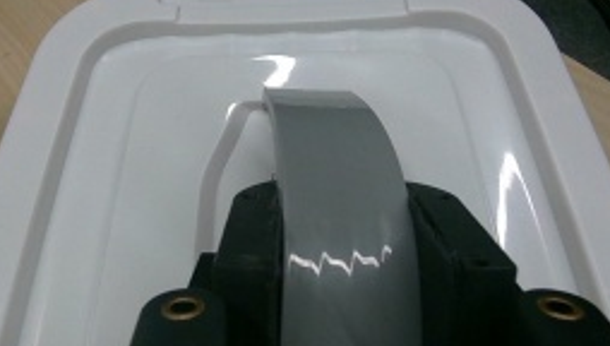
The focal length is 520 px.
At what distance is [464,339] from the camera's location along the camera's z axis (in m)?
0.07

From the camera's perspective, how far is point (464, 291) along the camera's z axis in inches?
2.89

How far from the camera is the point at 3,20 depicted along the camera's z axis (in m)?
0.39

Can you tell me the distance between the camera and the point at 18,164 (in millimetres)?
157

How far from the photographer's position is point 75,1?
0.40 m

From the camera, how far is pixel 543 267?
136mm

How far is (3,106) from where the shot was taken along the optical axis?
339 mm

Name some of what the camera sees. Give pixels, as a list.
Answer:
- grey handle (335, 179)
- white lid (87, 82)

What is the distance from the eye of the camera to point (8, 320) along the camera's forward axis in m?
0.12
